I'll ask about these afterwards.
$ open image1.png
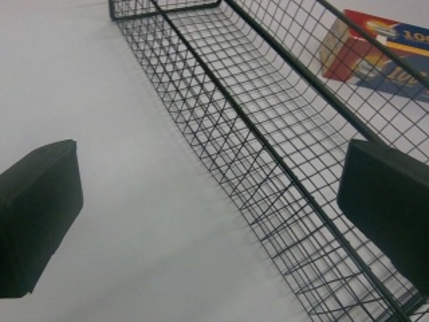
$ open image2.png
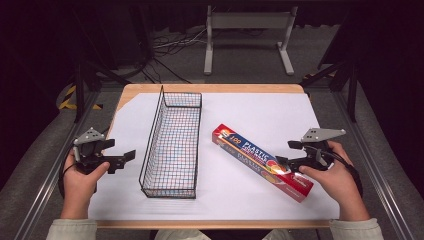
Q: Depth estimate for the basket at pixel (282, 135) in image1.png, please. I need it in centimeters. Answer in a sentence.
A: Its depth is about 27.4 cm.
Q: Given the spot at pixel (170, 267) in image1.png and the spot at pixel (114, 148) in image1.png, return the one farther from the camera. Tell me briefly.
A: Farther: the spot at pixel (114, 148) in image1.png
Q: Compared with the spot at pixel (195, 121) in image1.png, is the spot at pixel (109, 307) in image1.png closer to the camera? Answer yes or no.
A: Yes
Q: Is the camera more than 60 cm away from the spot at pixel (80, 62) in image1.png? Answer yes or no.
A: No
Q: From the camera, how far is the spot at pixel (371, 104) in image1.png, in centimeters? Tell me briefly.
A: Around 33.3 cm.
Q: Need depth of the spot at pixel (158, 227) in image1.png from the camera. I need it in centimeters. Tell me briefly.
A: 20.1 cm.
